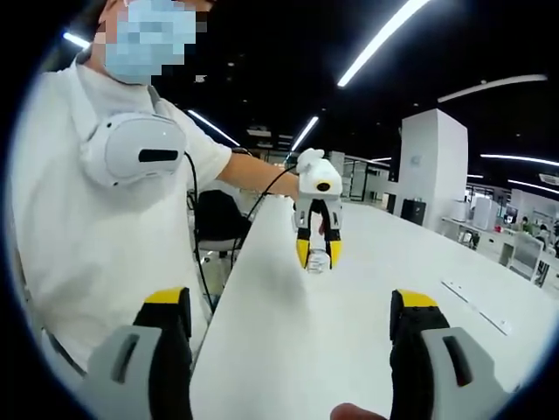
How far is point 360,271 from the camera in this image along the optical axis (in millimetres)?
454

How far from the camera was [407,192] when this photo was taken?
2906 mm

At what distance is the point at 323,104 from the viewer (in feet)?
10.93

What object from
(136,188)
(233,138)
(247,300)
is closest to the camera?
(136,188)

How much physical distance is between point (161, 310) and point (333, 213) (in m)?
0.31

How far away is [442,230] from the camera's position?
86.22 inches

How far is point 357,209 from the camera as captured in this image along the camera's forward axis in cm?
162.7

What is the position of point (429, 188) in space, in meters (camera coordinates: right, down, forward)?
(2.237, -0.364, 2.317)

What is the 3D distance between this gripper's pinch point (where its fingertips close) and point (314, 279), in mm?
296

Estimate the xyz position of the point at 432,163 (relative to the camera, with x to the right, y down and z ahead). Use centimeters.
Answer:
(229.8, -77.3, 222.5)

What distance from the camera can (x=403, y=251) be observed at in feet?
2.04

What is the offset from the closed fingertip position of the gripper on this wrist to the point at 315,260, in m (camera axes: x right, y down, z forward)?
(0.030, 0.023, 0.156)

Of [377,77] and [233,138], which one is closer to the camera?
[377,77]

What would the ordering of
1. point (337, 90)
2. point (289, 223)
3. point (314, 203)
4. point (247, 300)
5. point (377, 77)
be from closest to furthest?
point (247, 300) → point (314, 203) → point (289, 223) → point (377, 77) → point (337, 90)

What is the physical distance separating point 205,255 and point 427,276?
1780 mm

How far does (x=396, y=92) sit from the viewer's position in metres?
2.22

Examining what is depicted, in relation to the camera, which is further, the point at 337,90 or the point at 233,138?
the point at 233,138

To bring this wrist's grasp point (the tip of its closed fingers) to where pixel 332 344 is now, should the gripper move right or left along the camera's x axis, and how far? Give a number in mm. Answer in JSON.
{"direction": "right", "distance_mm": 51}

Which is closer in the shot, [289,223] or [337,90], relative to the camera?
[289,223]

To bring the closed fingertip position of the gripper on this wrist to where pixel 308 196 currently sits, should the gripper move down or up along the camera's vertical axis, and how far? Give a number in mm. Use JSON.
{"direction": "up", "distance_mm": 83}

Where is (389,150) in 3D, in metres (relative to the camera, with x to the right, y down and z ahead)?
(2.918, -1.775, 4.646)

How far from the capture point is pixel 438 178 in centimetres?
213.6

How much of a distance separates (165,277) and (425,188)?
3284mm

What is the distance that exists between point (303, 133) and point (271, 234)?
4.72 m

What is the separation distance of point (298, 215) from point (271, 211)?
786 millimetres

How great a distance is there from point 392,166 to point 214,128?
464.6 cm

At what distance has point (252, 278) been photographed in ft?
1.24
